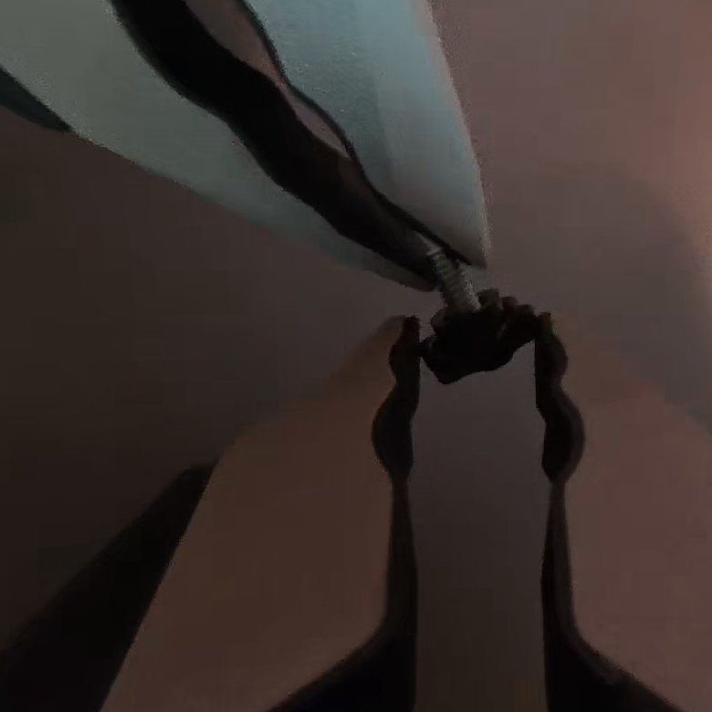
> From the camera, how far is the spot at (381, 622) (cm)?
Roughly 7.3 centimetres.
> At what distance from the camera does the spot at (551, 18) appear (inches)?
Roughly 9.3 inches.
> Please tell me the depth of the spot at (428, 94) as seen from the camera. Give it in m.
Roughly 0.111 metres.
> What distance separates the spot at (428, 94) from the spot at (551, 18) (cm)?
Roughly 15.3 centimetres.
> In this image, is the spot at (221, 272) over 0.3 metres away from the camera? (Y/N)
N.
